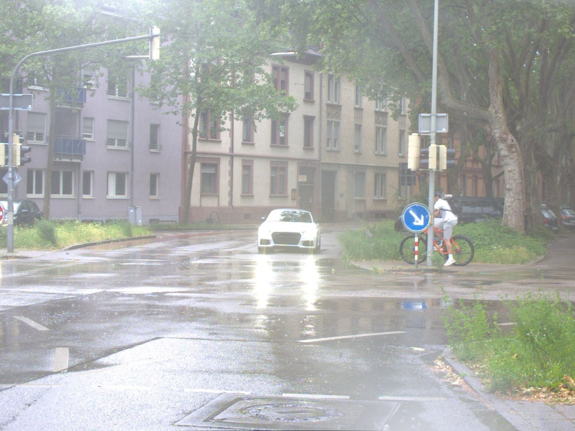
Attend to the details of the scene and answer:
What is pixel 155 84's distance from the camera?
65202 mm

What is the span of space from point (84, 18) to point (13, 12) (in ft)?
18.8

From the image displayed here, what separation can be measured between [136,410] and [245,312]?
6778 mm

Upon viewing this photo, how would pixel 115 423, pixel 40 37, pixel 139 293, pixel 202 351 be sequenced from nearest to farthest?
pixel 115 423, pixel 202 351, pixel 139 293, pixel 40 37

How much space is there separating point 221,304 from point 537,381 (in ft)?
23.6

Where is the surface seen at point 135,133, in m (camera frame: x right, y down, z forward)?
(-8.47, -4.55, 68.36)

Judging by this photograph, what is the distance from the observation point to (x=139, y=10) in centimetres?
5654

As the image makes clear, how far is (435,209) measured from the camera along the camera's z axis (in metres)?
27.6

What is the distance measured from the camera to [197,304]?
16.1m

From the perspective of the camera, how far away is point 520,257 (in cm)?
3196

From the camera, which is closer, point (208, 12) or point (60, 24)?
point (60, 24)

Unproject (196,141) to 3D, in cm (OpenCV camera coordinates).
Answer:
(-539, -436, 7315)

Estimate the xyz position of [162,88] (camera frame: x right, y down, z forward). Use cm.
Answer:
(-655, -661, 6466)

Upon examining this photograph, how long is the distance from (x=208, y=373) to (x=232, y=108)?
2084 inches

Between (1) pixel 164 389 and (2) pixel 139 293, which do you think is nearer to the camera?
(1) pixel 164 389

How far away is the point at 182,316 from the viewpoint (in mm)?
14411

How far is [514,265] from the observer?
3119 centimetres

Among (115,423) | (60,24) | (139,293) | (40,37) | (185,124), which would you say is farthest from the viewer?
(185,124)

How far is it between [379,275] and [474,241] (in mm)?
3652

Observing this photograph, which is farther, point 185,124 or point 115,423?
point 185,124

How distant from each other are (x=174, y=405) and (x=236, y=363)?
2.26m

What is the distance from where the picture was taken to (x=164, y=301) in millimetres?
16492

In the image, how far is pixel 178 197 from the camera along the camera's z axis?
71.7 meters
